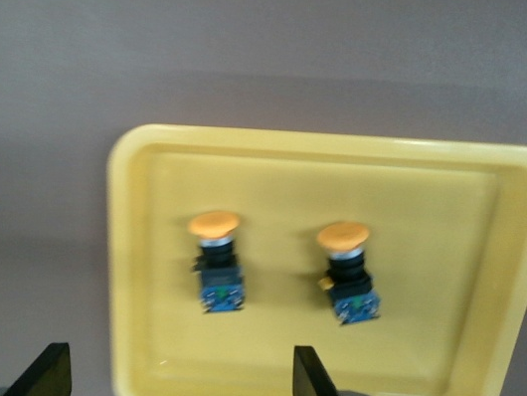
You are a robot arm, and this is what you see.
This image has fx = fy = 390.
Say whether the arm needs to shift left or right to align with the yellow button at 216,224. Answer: Right.
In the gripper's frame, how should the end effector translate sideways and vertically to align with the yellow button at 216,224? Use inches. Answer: 0.6 inches right; 1.5 inches up.
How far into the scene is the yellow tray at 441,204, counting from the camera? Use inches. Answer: About 12.3 inches.
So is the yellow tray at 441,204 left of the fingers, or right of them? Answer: Right.
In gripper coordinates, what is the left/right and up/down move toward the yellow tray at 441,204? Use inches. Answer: 7.9 inches right; 2.0 inches up.
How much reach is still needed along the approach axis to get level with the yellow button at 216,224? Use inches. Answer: About 5.5 inches.
